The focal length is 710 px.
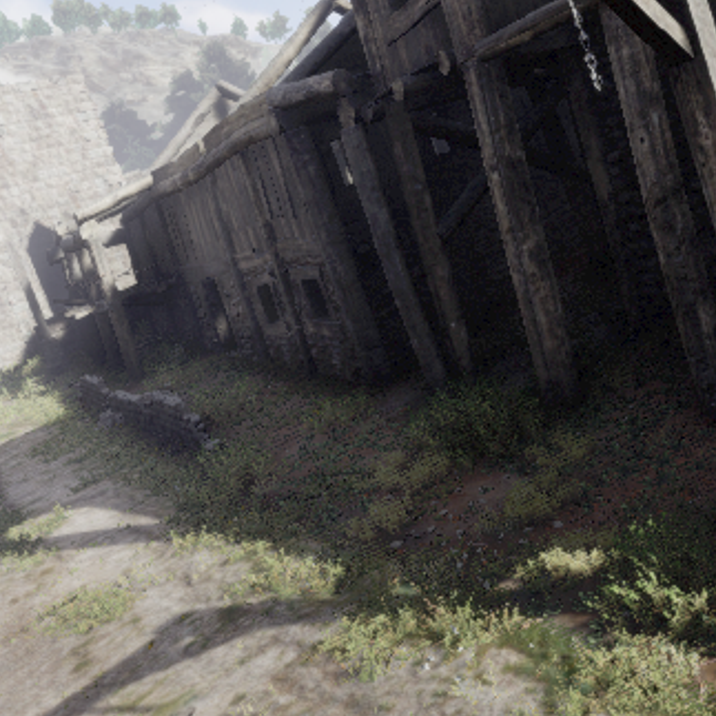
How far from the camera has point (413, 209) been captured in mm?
11345

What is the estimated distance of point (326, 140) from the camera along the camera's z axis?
13468 mm

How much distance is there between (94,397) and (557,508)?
1484 centimetres

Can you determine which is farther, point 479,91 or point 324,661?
point 479,91

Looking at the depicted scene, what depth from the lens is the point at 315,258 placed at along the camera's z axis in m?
14.0

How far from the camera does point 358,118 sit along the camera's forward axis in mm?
11373

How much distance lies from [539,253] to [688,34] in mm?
5226

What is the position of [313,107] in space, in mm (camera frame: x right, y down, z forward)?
(-822, -4877, 13352)

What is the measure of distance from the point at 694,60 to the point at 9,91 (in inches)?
1266

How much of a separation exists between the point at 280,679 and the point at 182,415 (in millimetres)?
7992

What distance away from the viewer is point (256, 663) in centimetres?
666

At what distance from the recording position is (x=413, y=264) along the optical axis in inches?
565

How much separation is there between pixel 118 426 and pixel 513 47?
12.1 meters

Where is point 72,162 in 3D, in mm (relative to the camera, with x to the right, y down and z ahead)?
(-12250, -8636, 31380)

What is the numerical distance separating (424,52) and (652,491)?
6.81m

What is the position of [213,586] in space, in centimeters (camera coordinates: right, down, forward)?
(-150, 240, 826)

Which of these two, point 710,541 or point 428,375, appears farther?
point 428,375

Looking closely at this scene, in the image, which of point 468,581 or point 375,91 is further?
point 375,91

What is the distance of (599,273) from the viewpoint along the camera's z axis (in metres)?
12.9

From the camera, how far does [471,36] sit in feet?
29.0

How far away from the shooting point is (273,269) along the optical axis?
51.9 ft

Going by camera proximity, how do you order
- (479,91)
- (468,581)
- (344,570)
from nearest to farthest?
1. (468,581)
2. (344,570)
3. (479,91)

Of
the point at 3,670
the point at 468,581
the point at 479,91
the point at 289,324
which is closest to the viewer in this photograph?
the point at 468,581
